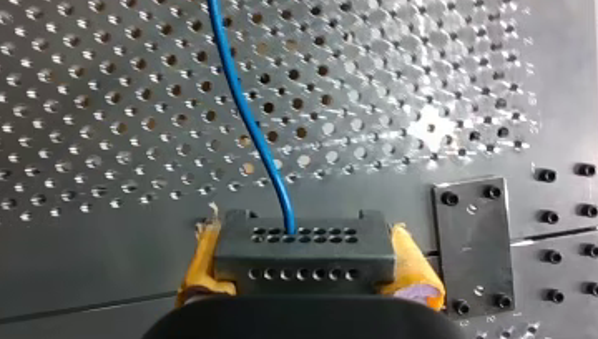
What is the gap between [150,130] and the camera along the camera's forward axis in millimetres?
336

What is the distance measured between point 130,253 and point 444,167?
0.227 m

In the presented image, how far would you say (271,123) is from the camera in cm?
34.1

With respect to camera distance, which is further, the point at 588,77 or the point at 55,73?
the point at 588,77

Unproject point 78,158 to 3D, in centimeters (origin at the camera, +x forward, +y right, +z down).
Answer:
(33.4, -14.7, -0.7)

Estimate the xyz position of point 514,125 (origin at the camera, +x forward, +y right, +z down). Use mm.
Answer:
(353, 151, -31)

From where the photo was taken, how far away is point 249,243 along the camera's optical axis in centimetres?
11.4

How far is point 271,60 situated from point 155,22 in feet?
0.260

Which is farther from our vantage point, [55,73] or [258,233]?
[55,73]

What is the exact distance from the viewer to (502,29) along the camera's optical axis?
0.345 m

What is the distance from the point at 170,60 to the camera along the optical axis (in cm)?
33.5

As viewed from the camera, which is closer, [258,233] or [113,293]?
[258,233]

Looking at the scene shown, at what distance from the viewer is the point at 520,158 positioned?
35.6 cm

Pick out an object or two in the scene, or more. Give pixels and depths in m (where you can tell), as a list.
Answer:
- dark grey block connector (299, 251): 0.111 m
- thin blue cable (240, 103)
- perforated metal table (67, 87): 0.331 m

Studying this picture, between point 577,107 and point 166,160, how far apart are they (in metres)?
0.288

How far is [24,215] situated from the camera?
33.8cm

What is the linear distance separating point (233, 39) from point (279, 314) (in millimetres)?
278

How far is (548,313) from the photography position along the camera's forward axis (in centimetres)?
37.1
